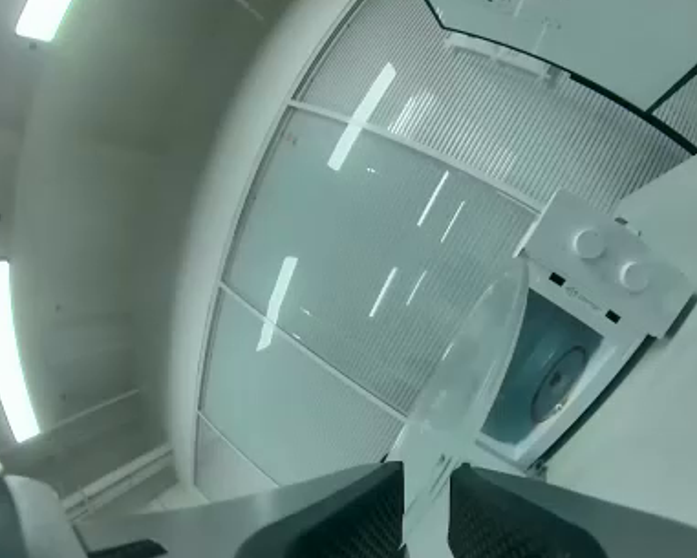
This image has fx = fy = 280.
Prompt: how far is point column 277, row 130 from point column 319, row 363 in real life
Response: About 125 cm.

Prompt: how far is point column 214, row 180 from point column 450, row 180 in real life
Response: About 146 cm.

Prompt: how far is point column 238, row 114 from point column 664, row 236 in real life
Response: About 209 cm.

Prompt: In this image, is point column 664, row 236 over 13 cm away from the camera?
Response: Yes.

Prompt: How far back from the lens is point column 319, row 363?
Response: About 137 cm.

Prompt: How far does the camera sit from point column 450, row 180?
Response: About 105 cm.

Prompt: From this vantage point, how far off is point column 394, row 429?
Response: About 117 cm.

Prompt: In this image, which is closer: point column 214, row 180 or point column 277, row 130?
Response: Point column 277, row 130.

